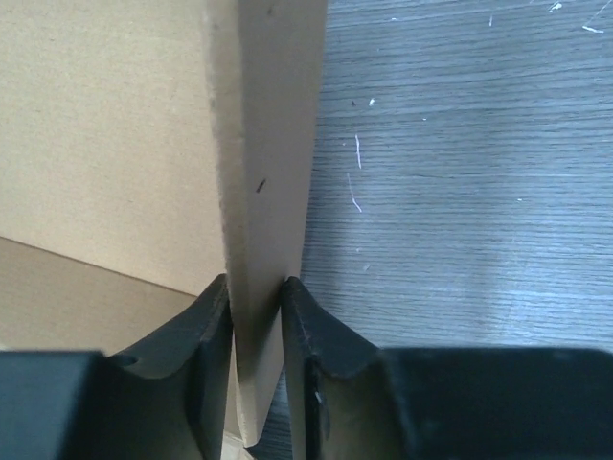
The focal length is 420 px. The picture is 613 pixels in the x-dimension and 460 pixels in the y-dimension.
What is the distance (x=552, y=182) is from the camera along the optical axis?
0.635 feet

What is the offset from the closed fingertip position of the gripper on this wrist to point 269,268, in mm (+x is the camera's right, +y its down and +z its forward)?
(8, -9, -28)

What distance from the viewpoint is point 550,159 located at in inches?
7.63

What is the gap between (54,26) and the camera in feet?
0.455

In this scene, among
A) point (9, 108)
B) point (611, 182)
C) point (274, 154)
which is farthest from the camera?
point (611, 182)

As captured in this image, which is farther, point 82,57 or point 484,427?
point 82,57

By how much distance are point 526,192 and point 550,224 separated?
17 millimetres

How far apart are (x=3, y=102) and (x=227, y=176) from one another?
0.148 metres

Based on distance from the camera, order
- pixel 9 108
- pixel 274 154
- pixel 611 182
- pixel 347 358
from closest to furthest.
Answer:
pixel 347 358
pixel 274 154
pixel 9 108
pixel 611 182

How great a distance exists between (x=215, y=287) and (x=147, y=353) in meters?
0.050

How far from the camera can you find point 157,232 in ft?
0.620

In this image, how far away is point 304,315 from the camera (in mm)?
103

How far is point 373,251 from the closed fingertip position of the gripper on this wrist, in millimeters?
77

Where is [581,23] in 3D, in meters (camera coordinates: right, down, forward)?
(0.119, -0.090, 0.193)

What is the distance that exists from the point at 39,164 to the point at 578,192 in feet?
0.805

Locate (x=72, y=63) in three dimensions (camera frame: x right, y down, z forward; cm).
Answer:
(-8.7, -6.2, 14.6)

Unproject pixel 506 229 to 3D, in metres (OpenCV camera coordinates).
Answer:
(0.089, 0.000, 0.196)

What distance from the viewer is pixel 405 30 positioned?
206 mm

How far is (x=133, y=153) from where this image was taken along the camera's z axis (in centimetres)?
16.3

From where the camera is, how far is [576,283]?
0.625 ft

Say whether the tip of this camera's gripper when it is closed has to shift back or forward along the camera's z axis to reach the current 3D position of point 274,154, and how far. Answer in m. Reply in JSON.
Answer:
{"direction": "back", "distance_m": 0.045}

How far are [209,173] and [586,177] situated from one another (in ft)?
0.530

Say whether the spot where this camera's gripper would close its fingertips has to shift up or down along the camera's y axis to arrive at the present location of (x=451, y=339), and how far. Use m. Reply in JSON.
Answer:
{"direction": "down", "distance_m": 0.031}

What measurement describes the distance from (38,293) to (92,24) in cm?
14.4

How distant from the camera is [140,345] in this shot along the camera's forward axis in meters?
0.082

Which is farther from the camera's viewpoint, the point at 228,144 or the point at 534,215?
the point at 534,215

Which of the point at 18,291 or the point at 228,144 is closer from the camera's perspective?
the point at 228,144
